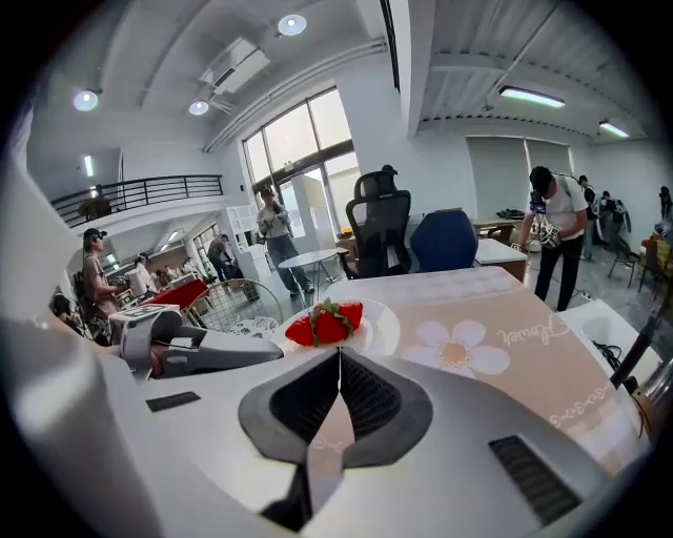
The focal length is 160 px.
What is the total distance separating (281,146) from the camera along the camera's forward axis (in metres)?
3.726

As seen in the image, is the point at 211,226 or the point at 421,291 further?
the point at 211,226

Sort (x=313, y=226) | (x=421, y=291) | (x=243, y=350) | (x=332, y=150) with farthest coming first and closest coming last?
(x=332, y=150)
(x=313, y=226)
(x=421, y=291)
(x=243, y=350)

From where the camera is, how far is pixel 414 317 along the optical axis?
32.8 centimetres

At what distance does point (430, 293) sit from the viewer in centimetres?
39.6

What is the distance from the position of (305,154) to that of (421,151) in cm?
285.9

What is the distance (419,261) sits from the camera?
3.430 ft

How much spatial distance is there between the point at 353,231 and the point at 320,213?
243.4 centimetres

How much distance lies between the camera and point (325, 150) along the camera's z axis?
11.276 ft

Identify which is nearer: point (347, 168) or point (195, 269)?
point (347, 168)

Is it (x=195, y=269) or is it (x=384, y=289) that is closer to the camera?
(x=384, y=289)

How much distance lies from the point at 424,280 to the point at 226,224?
420.2 centimetres

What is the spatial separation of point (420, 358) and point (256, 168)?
596.4cm

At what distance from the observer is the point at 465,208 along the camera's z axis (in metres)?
2.743

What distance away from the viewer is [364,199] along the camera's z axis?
3.049 ft

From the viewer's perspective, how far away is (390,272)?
113.6 centimetres

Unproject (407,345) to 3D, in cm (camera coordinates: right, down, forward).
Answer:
(12.4, 13.9, 26.5)

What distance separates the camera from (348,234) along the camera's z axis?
365.6 cm

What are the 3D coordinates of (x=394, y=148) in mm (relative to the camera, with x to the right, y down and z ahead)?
(1151, -2572, 2770)

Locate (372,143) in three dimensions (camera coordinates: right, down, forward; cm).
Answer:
(70.6, -276.6, 287.6)

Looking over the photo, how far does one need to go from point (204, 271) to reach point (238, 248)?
3381 millimetres

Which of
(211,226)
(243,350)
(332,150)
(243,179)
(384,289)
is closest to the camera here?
(243,350)

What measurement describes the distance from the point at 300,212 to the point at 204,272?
516.2 centimetres
